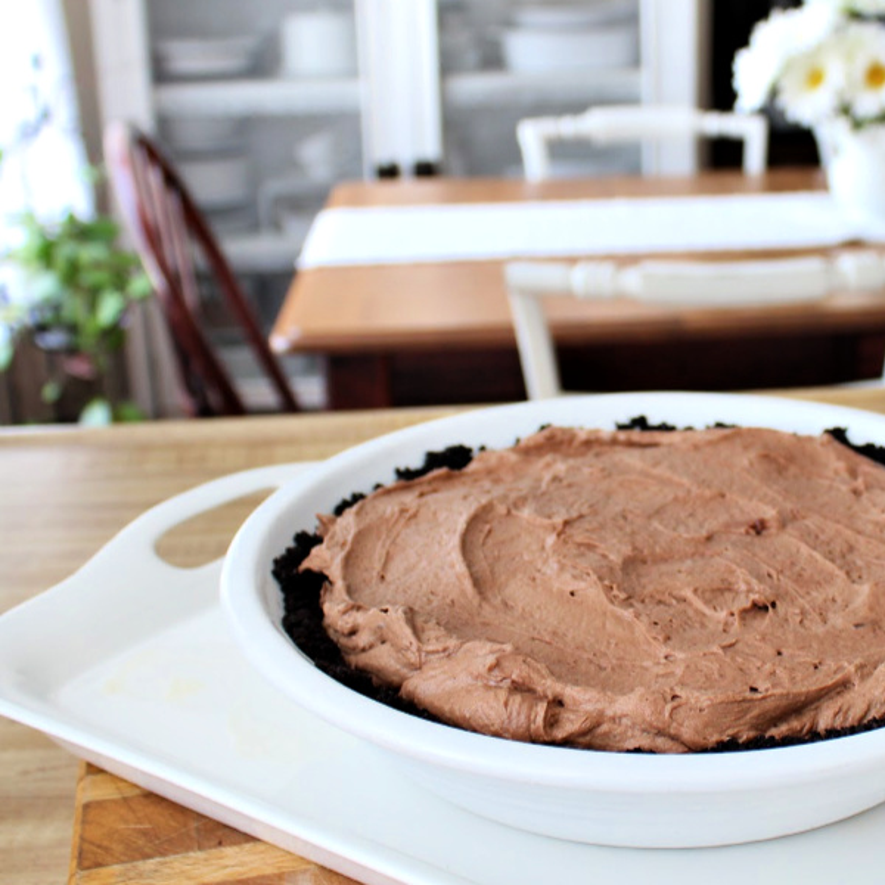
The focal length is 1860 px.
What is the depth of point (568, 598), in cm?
57.8
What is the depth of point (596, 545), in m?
0.597
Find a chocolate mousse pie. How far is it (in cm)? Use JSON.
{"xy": [667, 592], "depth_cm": 58.2}
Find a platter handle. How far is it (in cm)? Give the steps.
Location: (180, 512)
Endpoints: (83, 568), (313, 462)
Size in the image = sqrt((313 - 83)**2 + (568 - 462)**2) = 253 px
Physical size ~ 8.9 cm
Distance = focal length * physical size / size in the image = 1860 * 8.9 / 253 = 65.4 cm
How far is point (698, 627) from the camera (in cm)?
56.8
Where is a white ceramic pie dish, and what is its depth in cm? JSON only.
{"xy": [664, 778], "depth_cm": 50.3}
